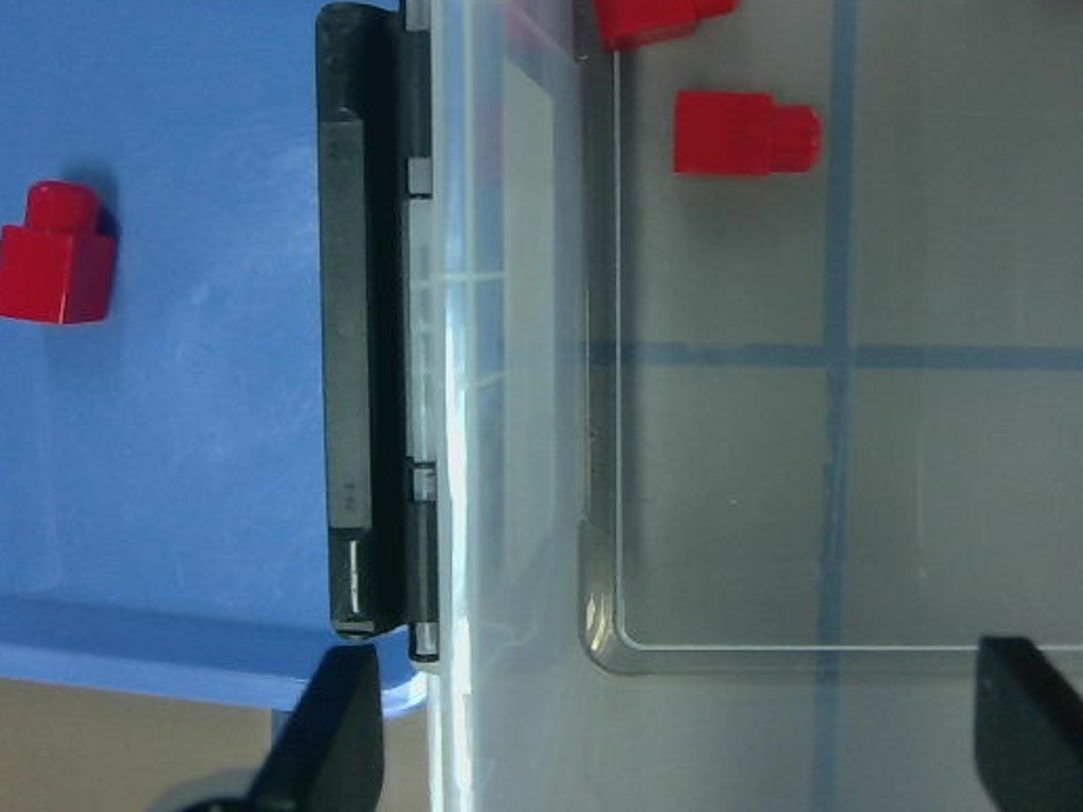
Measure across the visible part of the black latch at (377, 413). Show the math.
Physical size ≈ 17.0 cm
Endpoints: (372, 7), (381, 632)
Size in the image = √((381 − 372)² + (632 − 7)²) = 625 px
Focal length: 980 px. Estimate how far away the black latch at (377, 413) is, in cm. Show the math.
Distance from the camera = focal length × physical size / size in the image = 980 × 17.0 / 625 = 26.7 cm
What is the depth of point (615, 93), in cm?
39.7
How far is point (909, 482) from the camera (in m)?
0.404
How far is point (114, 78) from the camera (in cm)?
40.8
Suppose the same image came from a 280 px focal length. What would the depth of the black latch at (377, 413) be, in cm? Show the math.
Distance from the camera = focal length × physical size / size in the image = 280 × 17.0 / 625 = 7.6 cm
